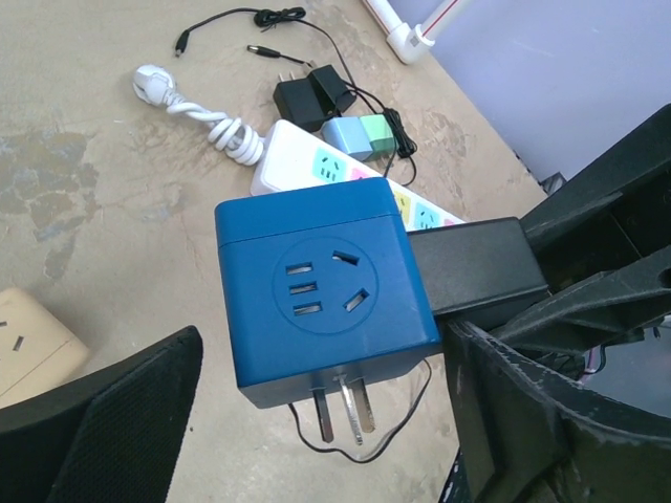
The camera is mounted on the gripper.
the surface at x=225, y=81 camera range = 44.2 centimeters
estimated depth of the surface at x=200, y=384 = 33.4 centimeters
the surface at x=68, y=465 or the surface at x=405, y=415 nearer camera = the surface at x=68, y=465
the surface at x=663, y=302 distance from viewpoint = 17.9 centimeters
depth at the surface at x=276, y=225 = 13.6 centimeters
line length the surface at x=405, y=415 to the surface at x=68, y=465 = 38.3 centimeters
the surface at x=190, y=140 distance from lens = 39.8 centimeters
